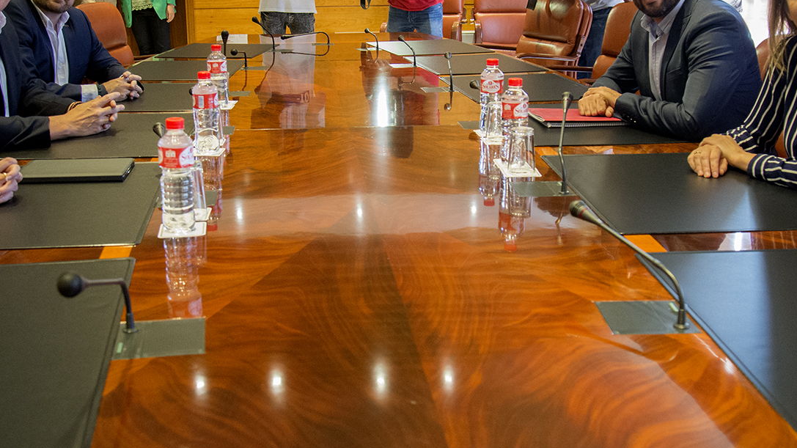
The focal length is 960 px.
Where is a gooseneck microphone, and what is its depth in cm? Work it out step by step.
Position in the image: (644, 256)
Edge pixels: (575, 202), (689, 326)
Apparent size = √((689 − 575)² + (326 − 202)²) = 168 px
Real size ≈ 28.1 cm
Distance = focal length × real size / apparent size = 960 × 28.1 / 168 = 160.6 cm
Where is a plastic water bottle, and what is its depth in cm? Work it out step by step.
Position in the image: (177, 177)
Edge pixels: (174, 117), (180, 232)
Apparent size = √((180 − 174)² + (232 − 117)²) = 115 px
Real size ≈ 22.7 cm
Distance = focal length × real size / apparent size = 960 × 22.7 / 115 = 189.5 cm
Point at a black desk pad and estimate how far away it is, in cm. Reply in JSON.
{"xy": [689, 195], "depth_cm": 194.9}
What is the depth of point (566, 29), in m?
4.425
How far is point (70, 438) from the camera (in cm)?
124.6
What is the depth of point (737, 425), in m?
1.271
